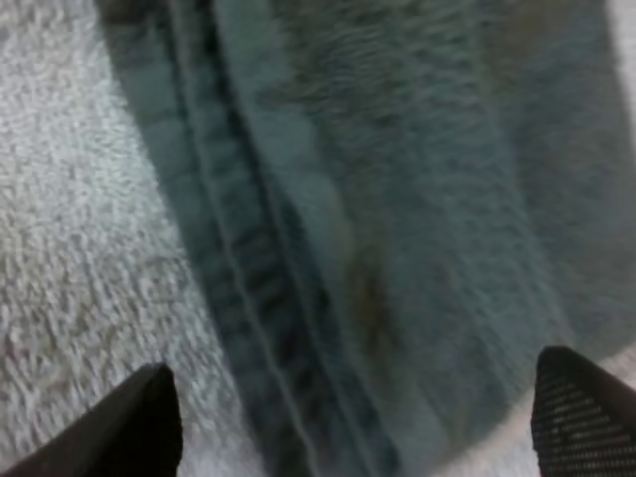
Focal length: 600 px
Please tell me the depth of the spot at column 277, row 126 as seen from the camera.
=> 15.2 cm
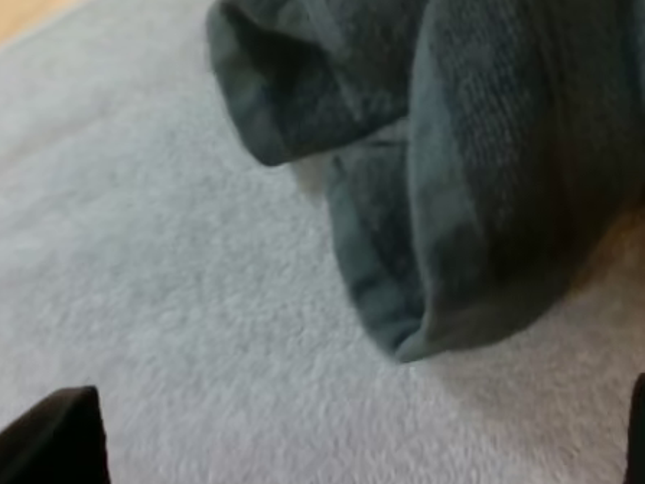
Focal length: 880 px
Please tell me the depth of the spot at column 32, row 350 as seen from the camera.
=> 41.1 cm
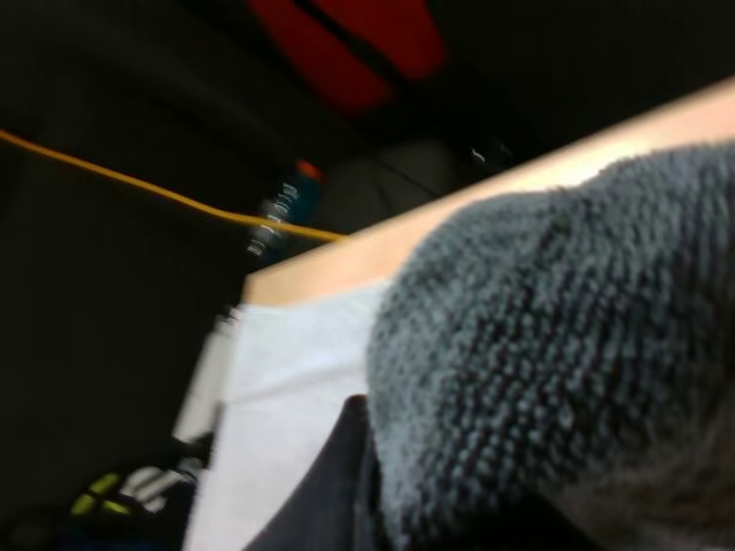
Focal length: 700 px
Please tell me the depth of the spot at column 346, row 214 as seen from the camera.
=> 122.0 cm
